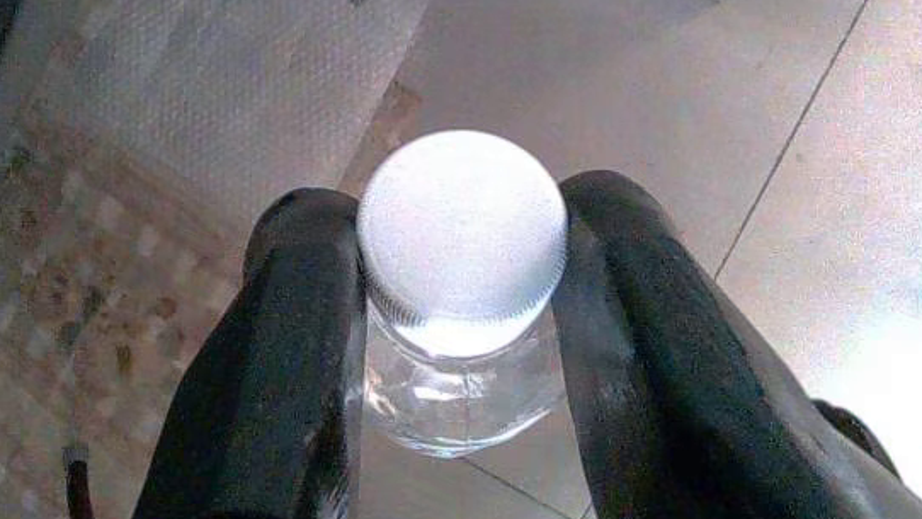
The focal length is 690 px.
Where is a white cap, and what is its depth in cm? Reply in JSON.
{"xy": [463, 215], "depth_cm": 8.9}
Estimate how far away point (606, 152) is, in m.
0.639
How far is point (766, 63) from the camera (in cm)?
60.9
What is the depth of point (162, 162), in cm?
74.3
